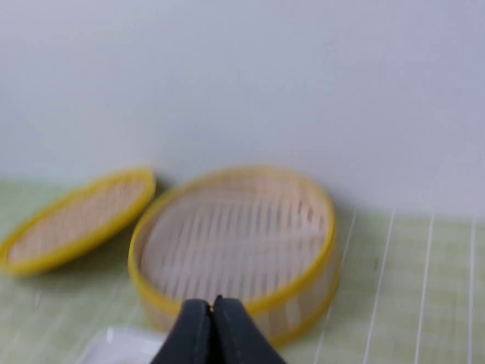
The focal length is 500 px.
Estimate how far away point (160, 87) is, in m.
0.70
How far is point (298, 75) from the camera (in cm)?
61.1
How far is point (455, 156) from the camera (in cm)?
60.0
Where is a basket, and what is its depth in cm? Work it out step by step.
Location: (234, 240)
Edge pixels: (132, 237), (339, 264)
Size in the image = √((339 - 132)² + (264 - 237)²) = 209 px
Physical size ≈ 26.1 cm
Distance = focal length · physical size / size in the image = 500 · 26.1 / 209 = 62.4 cm
